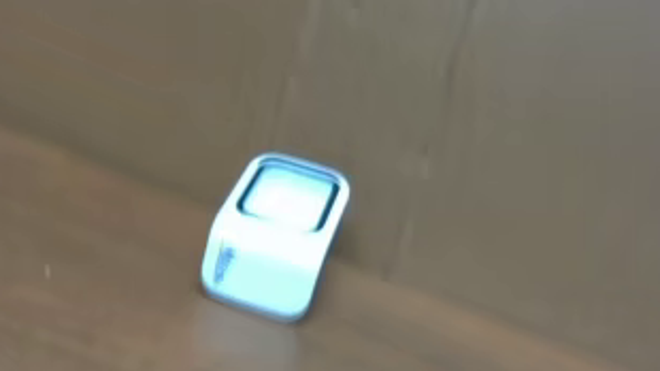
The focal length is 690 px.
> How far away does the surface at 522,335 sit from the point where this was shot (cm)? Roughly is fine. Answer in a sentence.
Relative to the camera, the surface at 522,335 sits at a depth of 60cm.
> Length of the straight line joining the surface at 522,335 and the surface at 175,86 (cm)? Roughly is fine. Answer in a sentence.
The straight-line distance between the surface at 522,335 and the surface at 175,86 is 40cm.
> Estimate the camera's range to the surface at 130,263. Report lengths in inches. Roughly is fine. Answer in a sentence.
The distance from the camera to the surface at 130,263 is 22in.
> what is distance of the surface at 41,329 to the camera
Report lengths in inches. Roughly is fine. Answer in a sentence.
In camera coordinates, the surface at 41,329 has a depth of 17in.
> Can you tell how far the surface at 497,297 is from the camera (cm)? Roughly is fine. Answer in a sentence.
From the viewpoint of this photo, the surface at 497,297 is 61cm away.
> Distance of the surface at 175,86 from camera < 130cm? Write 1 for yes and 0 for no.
1
